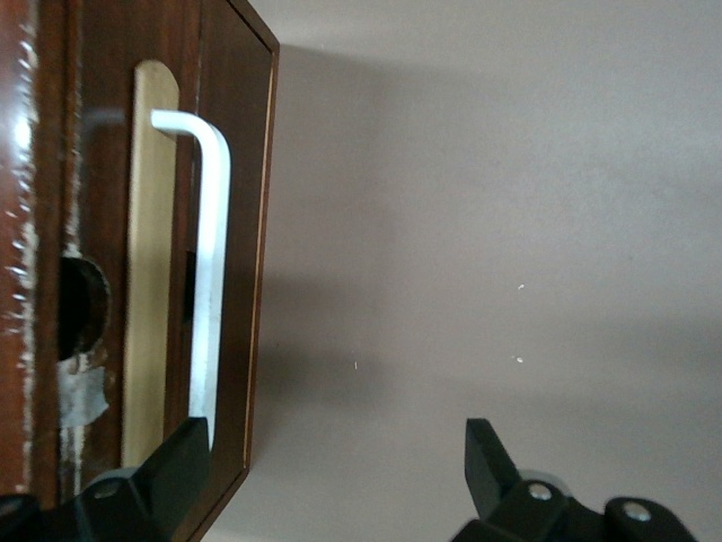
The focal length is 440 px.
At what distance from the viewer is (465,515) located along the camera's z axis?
0.34 m

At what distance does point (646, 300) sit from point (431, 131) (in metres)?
0.20

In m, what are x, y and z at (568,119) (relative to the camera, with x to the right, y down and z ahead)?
(0.142, -0.110, 0.304)

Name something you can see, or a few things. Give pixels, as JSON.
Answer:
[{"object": "closed drawer", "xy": [231, 226]}]

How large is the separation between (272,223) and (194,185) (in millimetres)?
115

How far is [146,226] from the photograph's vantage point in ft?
0.63

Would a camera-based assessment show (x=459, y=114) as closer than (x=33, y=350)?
No

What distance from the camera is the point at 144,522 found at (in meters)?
0.09

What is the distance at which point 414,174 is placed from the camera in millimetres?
323

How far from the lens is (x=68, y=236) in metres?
0.15

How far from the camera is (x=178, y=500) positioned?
0.416 feet

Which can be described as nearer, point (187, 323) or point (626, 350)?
point (187, 323)

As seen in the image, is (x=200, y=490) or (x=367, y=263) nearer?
(x=200, y=490)

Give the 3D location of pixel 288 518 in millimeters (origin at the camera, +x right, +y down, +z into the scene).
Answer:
(-64, 203, 363)

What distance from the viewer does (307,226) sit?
338mm

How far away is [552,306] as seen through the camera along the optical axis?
0.32 metres

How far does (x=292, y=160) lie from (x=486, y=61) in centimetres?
15.8

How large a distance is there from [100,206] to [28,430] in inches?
3.22
